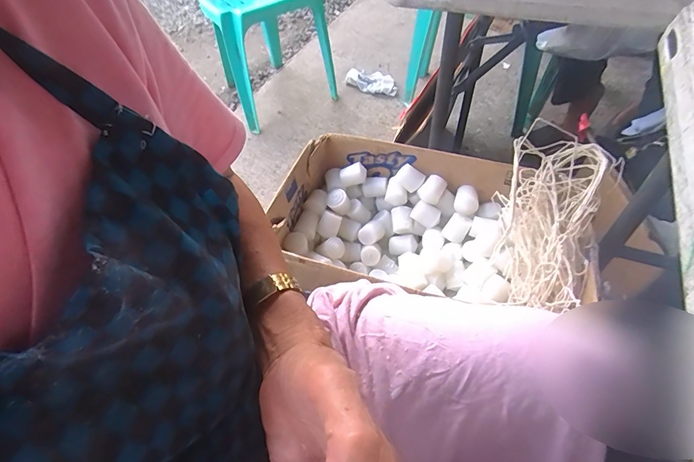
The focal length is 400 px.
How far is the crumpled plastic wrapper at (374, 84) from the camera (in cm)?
173.3
